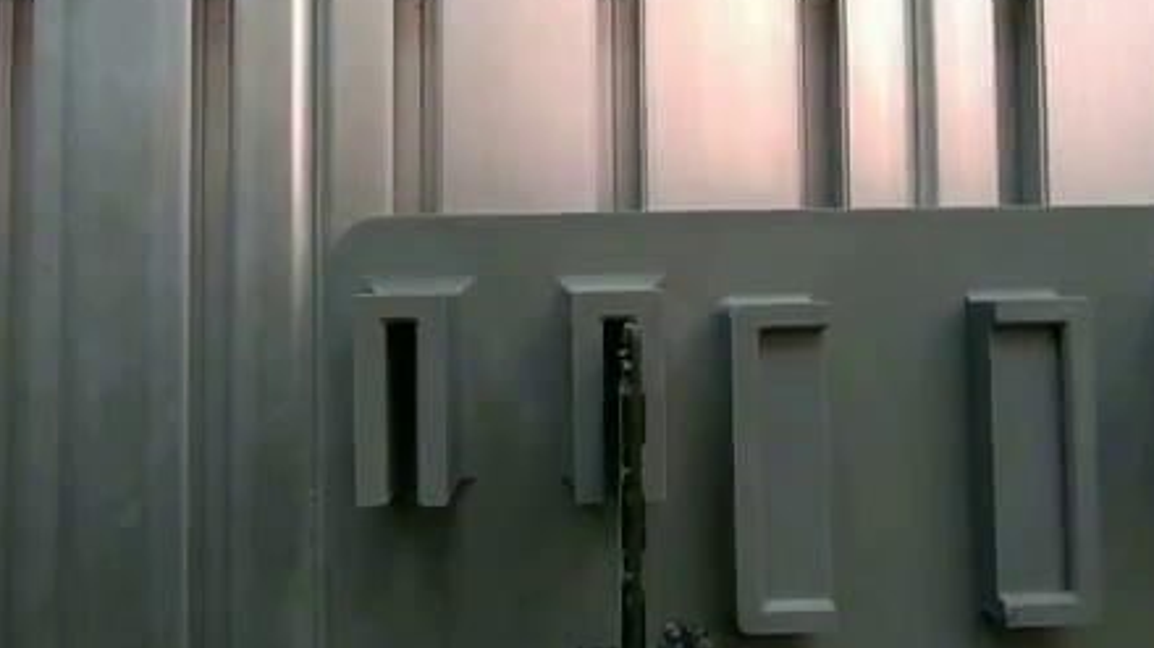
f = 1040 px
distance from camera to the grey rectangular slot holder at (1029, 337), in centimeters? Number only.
18.7
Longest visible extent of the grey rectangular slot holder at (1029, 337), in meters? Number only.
0.059
